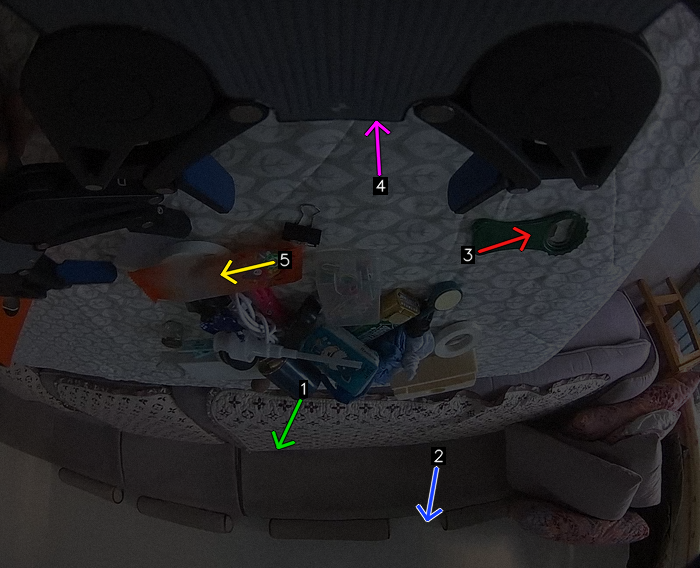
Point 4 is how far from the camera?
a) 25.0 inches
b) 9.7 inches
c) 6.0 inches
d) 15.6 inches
c) 6.0 inches
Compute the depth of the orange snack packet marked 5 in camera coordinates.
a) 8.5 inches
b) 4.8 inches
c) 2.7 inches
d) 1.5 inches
a) 8.5 inches
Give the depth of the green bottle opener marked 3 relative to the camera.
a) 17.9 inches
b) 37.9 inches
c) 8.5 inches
c) 8.5 inches
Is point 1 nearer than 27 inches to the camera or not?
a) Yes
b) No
b) No
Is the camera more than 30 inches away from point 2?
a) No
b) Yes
b) Yes
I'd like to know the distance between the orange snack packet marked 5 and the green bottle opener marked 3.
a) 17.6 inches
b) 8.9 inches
b) 8.9 inches
